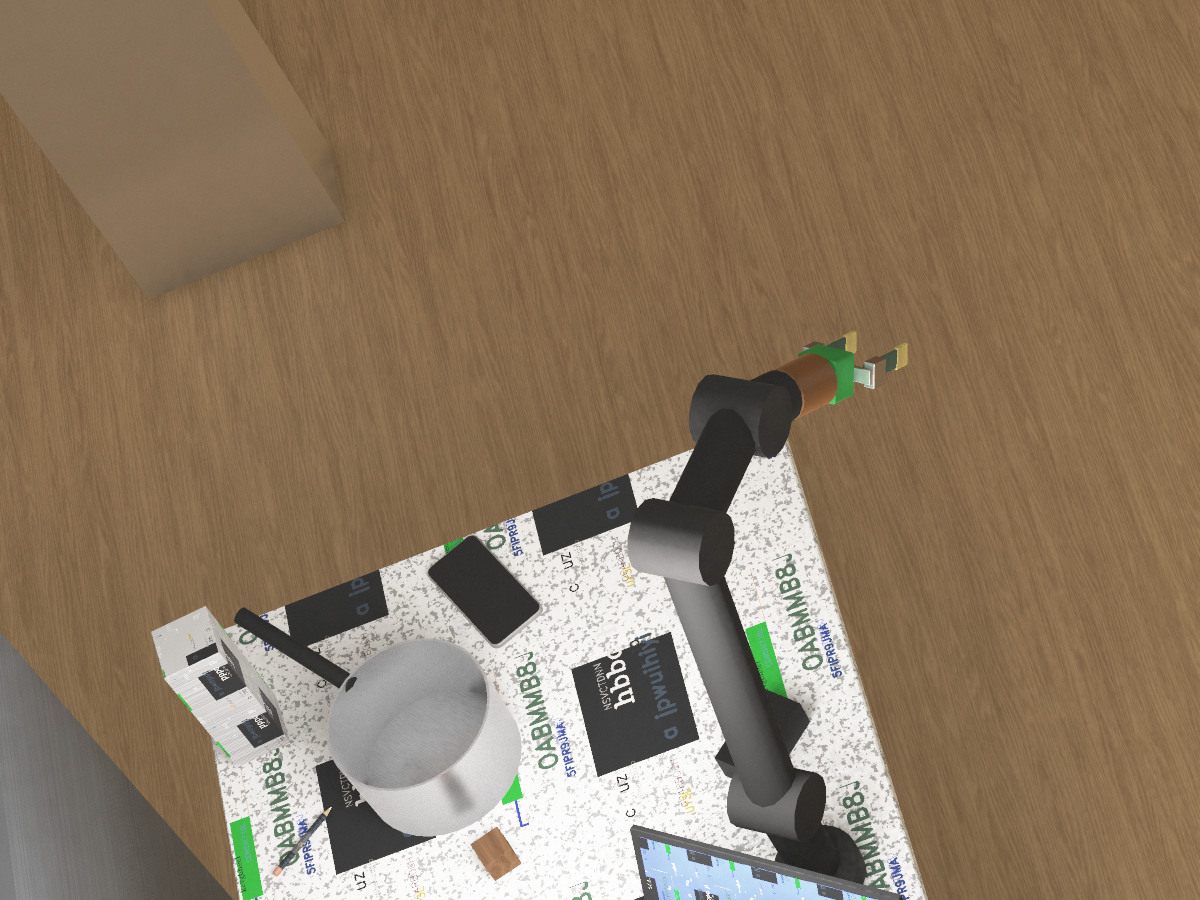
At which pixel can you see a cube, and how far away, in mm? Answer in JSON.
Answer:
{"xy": [496, 853], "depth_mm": 4393}

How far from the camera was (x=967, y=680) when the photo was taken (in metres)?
5.105

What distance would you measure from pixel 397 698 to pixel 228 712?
198mm

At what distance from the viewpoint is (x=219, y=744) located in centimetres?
458.5

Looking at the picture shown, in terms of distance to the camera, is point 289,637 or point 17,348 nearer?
point 289,637

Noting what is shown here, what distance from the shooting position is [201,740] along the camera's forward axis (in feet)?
17.940

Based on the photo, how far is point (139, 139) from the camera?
5.702 metres

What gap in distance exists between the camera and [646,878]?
165.21 inches

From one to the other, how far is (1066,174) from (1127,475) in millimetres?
532

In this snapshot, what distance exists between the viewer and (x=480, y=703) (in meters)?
4.557

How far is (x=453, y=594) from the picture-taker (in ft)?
15.268

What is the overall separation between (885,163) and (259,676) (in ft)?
4.832

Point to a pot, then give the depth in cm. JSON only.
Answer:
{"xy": [414, 730], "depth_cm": 456.7}

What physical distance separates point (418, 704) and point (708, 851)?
1.925 feet

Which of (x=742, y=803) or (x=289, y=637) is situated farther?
(x=289, y=637)

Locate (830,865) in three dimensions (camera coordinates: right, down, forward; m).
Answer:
(0.250, 0.450, 4.219)

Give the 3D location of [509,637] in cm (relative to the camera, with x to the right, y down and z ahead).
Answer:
(-10.7, 22.1, 459.3)

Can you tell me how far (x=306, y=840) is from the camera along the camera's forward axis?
453.0 centimetres

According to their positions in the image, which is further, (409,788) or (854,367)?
(409,788)
